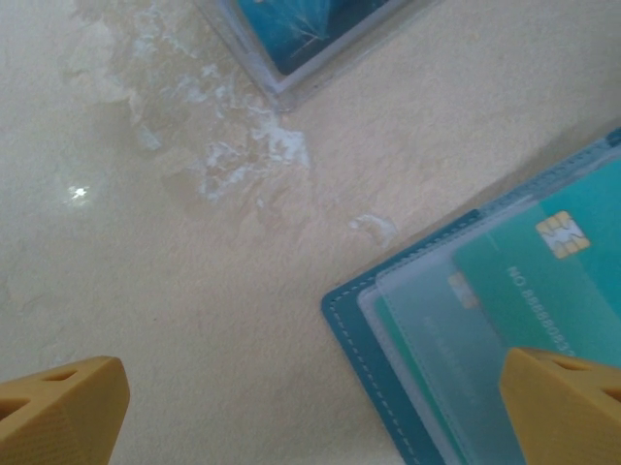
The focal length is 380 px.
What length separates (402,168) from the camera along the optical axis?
0.13 m

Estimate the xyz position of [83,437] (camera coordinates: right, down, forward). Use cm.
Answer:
(-4.7, 4.4, 7.9)

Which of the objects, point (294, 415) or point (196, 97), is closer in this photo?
point (294, 415)

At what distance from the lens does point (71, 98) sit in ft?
0.50

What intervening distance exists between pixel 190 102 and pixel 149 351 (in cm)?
9.2

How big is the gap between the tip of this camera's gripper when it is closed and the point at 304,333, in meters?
0.03

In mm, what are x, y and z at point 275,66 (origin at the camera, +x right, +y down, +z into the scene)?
(-10, -54, 124)

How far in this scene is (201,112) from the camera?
0.14 m

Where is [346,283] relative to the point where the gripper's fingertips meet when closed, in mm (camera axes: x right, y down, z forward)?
(12, -17, 28)

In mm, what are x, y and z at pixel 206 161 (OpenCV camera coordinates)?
(-37, -25, 138)

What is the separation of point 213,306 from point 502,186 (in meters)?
0.10

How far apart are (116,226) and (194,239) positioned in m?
0.03

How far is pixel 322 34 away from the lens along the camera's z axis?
123 millimetres

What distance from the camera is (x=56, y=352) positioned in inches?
5.48

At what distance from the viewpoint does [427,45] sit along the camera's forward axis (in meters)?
0.13

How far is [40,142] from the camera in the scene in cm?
15.2

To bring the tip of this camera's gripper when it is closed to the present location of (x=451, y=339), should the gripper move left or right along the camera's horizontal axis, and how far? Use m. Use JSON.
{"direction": "right", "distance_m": 0.042}

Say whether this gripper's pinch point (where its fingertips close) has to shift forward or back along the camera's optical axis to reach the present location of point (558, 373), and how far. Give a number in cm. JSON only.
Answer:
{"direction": "back", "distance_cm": 1.9}

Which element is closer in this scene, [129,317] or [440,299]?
[440,299]

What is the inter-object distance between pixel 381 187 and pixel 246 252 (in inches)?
2.01

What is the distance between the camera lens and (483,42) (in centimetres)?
12.6

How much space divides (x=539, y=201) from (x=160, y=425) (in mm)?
140

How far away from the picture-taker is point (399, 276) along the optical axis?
0.384ft

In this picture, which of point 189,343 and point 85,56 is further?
point 85,56
